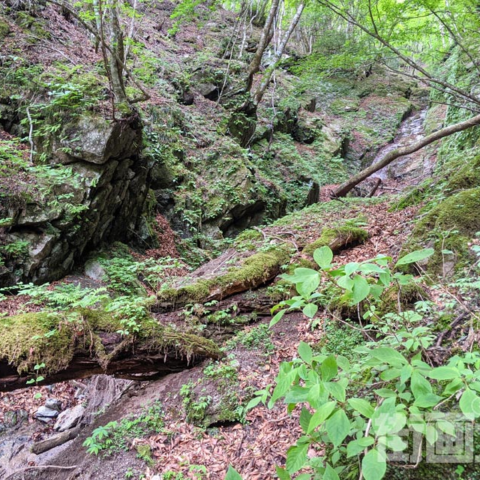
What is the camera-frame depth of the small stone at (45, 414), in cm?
502.7
